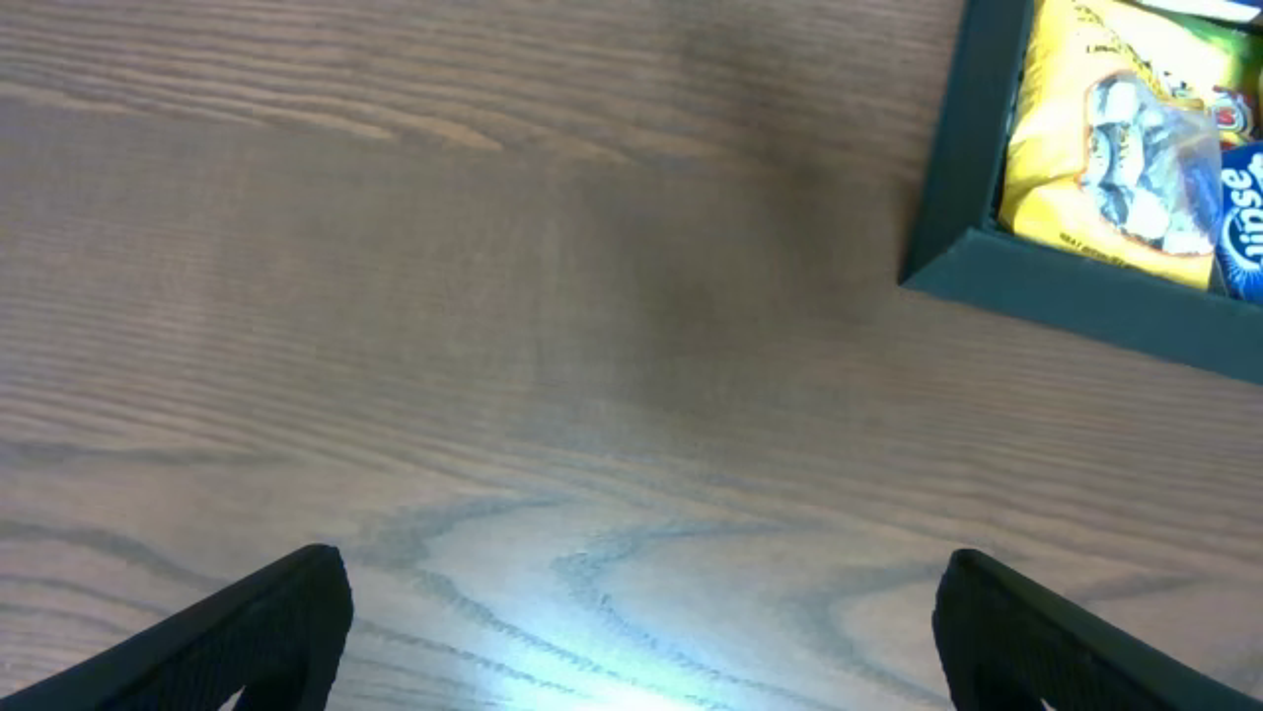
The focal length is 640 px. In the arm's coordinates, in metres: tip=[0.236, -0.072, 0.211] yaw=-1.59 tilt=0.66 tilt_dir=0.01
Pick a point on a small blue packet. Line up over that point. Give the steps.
Small blue packet: at (1234, 236)
Spot straight below the gripper: (640, 519)
Offset right in the picture: about 0.252 m
Offset up in the picture: about 0.122 m
Picture right, in the arm's axes = (cos(yaw), sin(yaw)) = (cos(-1.59), sin(-1.59)) = (-0.019, -1.000)
Picture up, in the arm's axes = (-sin(yaw), cos(yaw)) = (1.000, -0.019)
Move = offset right * picture right + offset up * picture up = 0.252 * (-0.019, -1.000) + 0.122 * (1.000, -0.019) = (0.117, -0.254) m
Goal = tip + move = (0.236, -0.072) + (0.117, -0.254) = (0.353, -0.326) m
Distance to move = sqrt(0.117^2 + (-0.254)^2) = 0.280 m
Already lined up (within 0.02 m)? 0.280 >= 0.02, so no
